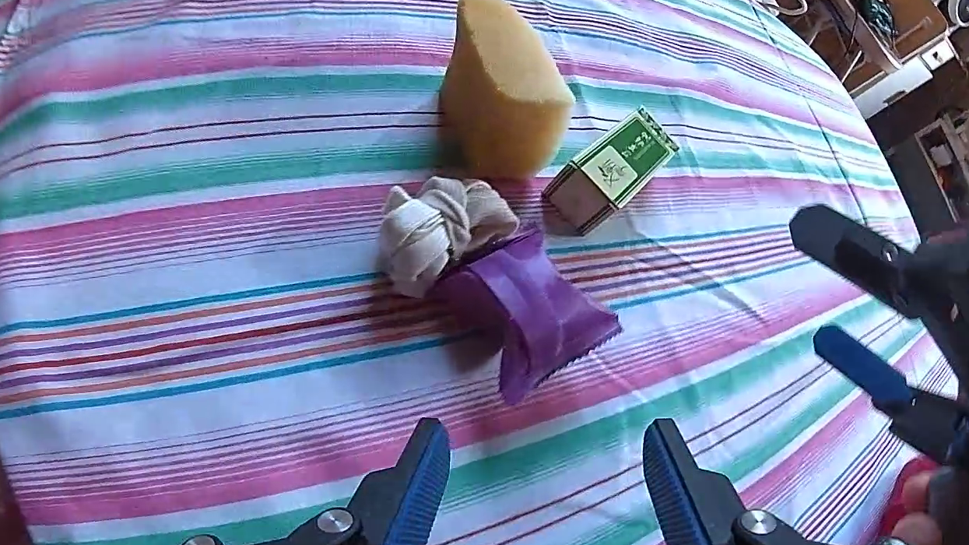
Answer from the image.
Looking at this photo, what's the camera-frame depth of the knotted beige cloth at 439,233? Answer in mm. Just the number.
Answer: 164
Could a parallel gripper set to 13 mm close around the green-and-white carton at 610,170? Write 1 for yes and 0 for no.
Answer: 0
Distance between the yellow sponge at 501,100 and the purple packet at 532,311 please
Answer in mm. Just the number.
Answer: 78
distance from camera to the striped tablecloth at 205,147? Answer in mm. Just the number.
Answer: 152
